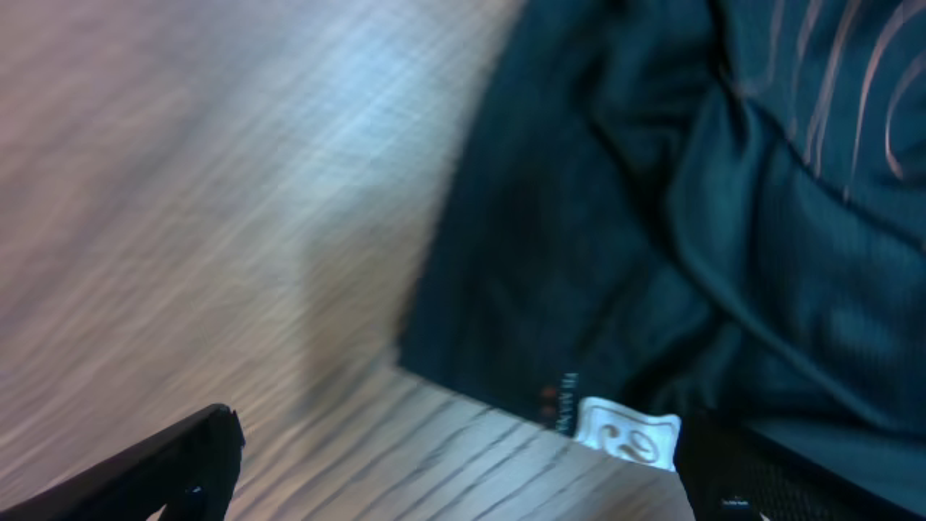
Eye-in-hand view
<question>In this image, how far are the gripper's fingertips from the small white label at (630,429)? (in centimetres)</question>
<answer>8.9</answer>
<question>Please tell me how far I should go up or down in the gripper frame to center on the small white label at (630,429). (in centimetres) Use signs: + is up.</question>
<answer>-4.7</answer>
